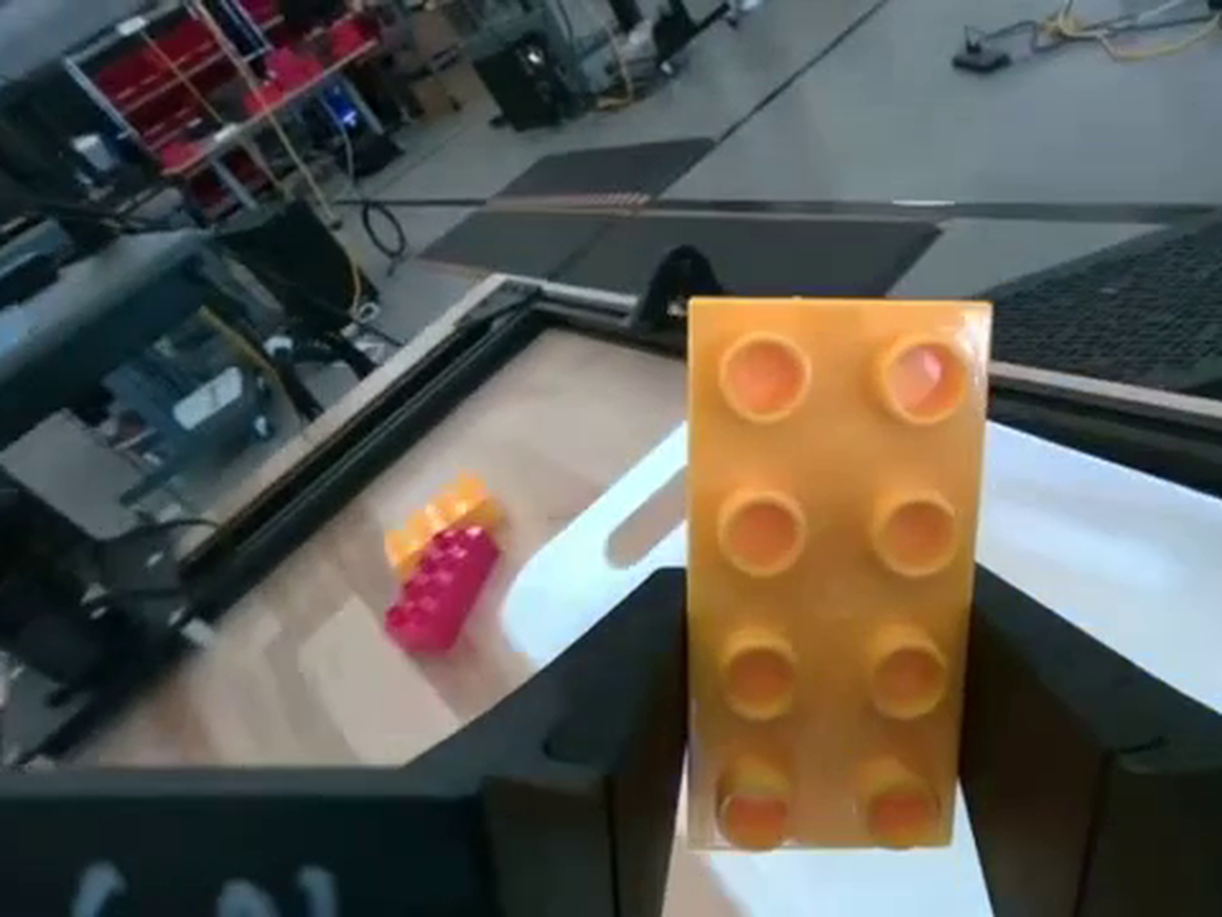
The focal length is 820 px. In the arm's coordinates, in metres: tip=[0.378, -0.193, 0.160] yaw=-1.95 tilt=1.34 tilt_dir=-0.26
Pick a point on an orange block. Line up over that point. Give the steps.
Orange block: at (838, 561)
Spot straight below the gripper: (800, 603)
Error right in the image ≈ 0.010 m
Error up in the image ≈ -0.012 m, after correcting for the viewing angle (in raw pixels, the point is above the landing spot)
Image right, in the arm's axes = (cos(yaw), sin(yaw)) = (cos(-1.95), sin(-1.95)) = (-0.370, -0.929)
Image up, in the arm's axes = (-sin(yaw), cos(yaw)) = (0.929, -0.370)
Move = error right × image right + error up × image up = 0.010 × (-0.370, -0.929) + (-0.012) × (0.929, -0.370) = (-0.015, -0.005) m
New position = tip + move = (0.378, -0.193) + (-0.015, -0.005) = (0.363, -0.198) m
Length of the move = √((-0.015)² + (-0.005)²) = 0.016 m
Lined up already (within 0.02 m)? 0.016 < 0.02, so yes
